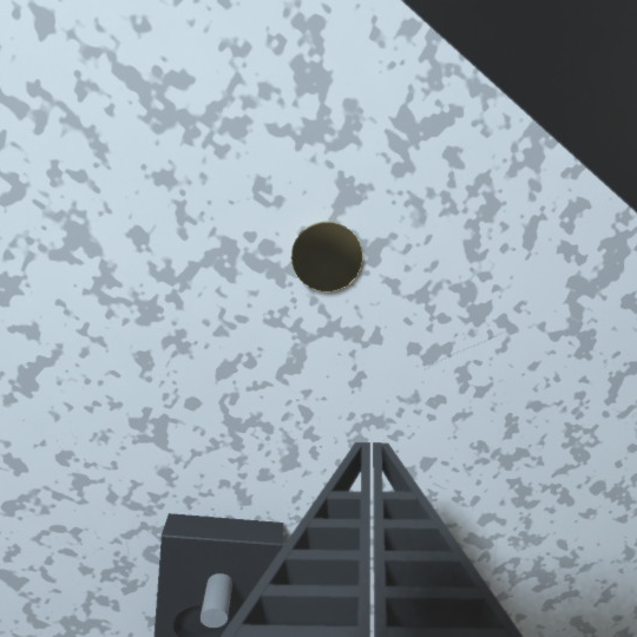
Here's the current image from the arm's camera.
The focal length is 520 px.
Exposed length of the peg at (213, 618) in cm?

1.6 cm

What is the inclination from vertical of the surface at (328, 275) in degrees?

90 deg

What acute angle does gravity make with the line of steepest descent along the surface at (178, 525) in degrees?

0 deg

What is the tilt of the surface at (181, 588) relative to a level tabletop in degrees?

0 deg

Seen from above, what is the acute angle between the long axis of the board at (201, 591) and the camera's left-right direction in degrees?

81 deg

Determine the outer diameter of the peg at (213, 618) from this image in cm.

1.0 cm

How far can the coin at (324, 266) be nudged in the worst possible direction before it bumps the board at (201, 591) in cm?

10.3 cm

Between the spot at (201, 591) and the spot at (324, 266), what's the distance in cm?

14.2 cm

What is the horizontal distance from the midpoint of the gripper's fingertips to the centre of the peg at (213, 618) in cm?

11.1 cm

